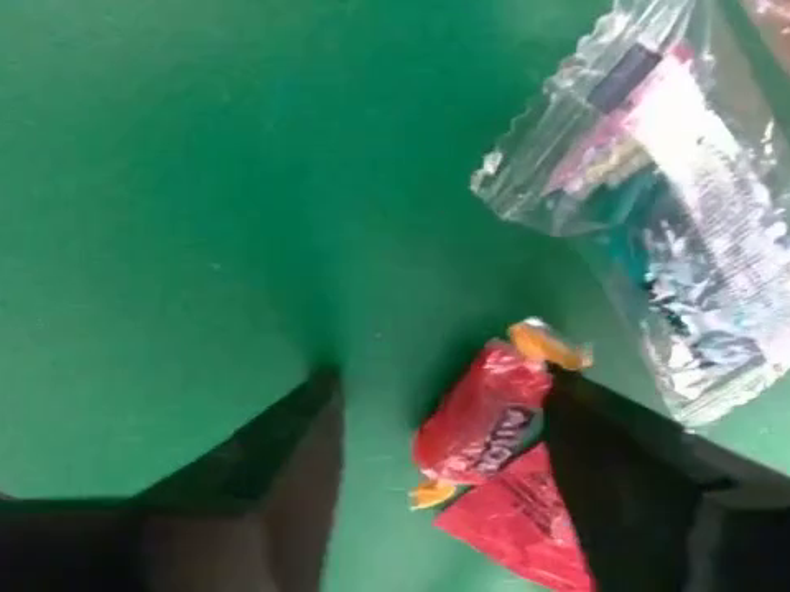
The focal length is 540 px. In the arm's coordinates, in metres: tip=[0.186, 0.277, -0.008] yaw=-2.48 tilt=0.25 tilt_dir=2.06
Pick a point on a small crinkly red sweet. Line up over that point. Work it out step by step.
Small crinkly red sweet: pixel (478, 423)
Spot straight below the gripper: (452, 387)
Error right in the image ≈ 0.004 m
Error up in the image ≈ 0.005 m (measured parallel to the ground, though from here the point appears below the landing spot)
Image right, in the arm's axes = (cos(yaw), sin(yaw)) = (cos(-2.48), sin(-2.48)) = (-0.789, -0.614)
Image up, in the arm's axes = (-sin(yaw), cos(yaw)) = (0.614, -0.789)
Move = error right * image right + error up * image up = 0.004 * (-0.789, -0.614) + 0.005 * (0.614, -0.789) = (0.000, -0.006) m
Target = tip + move = (0.186, 0.277) + (0.000, -0.006) = (0.186, 0.271) m
Length of the move = sqrt(0.000^2 + (-0.006)^2) = 0.006 m
Lined up already (within 0.02 m)? 0.006 < 0.02, so yes
